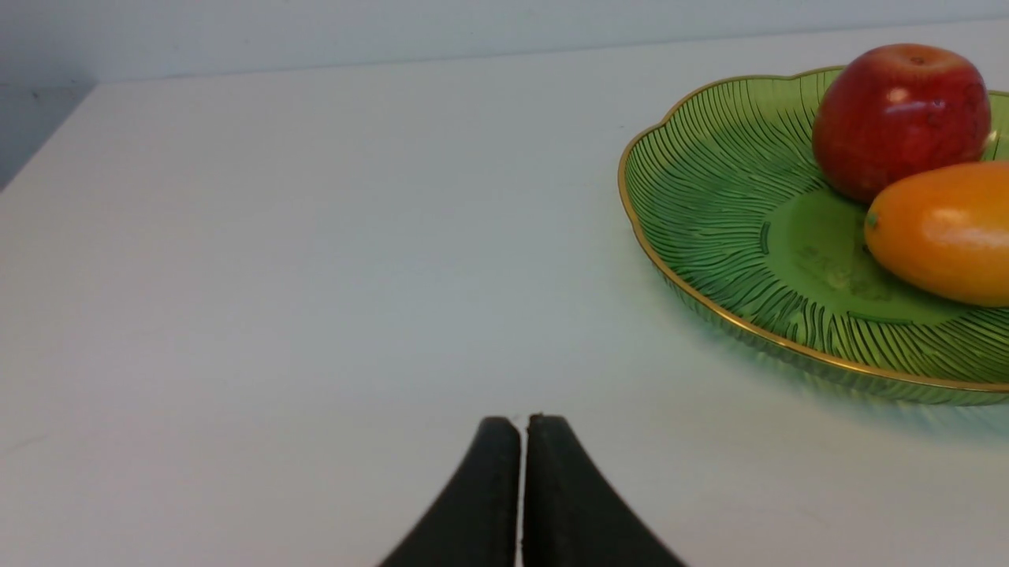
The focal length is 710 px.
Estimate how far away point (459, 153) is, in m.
0.443
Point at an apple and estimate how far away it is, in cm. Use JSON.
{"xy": [898, 117], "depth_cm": 33.4}
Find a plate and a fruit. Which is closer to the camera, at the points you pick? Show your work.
Plate: pixel (709, 229), depth ≈ 36.2 cm
Fruit: pixel (947, 231), depth ≈ 29.3 cm
Comparison: 29.3 < 36.2
Closer to the camera: fruit
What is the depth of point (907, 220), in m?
0.303
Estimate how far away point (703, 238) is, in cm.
35.7
